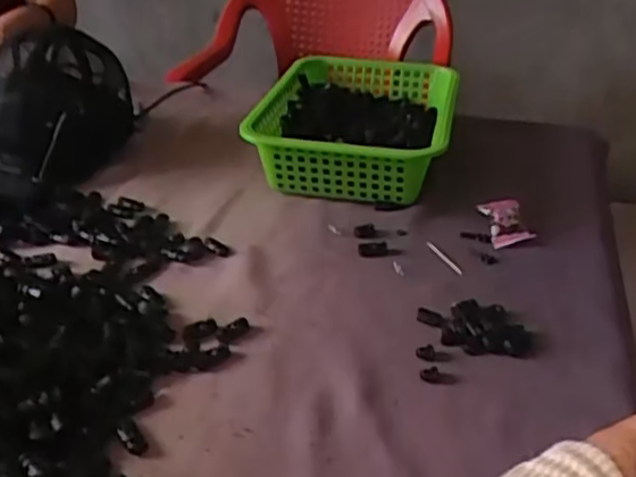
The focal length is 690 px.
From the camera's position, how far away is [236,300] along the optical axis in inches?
23.73

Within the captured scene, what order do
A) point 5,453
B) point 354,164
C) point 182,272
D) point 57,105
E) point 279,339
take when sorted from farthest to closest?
1. point 57,105
2. point 354,164
3. point 182,272
4. point 279,339
5. point 5,453

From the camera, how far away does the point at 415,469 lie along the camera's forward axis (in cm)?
46.1

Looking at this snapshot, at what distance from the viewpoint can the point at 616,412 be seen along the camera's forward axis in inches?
19.75

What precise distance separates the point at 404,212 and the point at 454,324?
0.621ft

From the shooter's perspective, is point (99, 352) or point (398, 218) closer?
point (99, 352)

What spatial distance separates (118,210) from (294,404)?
327mm

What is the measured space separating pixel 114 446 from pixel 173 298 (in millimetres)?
164

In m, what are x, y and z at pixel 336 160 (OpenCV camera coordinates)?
(0.020, -0.081, 0.717)

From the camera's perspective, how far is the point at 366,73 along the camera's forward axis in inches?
37.42

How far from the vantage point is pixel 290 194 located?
76.6 cm

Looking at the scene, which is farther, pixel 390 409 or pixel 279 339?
pixel 279 339

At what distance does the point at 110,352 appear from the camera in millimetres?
523

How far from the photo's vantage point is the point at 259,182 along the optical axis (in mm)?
752

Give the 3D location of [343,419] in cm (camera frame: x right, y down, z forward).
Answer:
(1.8, 12.8, 48.7)

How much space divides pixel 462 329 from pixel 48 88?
2.106 feet

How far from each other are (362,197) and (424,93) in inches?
11.46

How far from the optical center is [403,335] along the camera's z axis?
56.5cm

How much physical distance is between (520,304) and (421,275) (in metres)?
0.094

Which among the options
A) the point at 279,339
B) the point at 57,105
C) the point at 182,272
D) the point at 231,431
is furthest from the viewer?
the point at 57,105

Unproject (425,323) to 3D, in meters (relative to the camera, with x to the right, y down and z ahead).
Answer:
(0.091, 0.071, 0.578)

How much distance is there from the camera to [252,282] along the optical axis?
0.624 metres
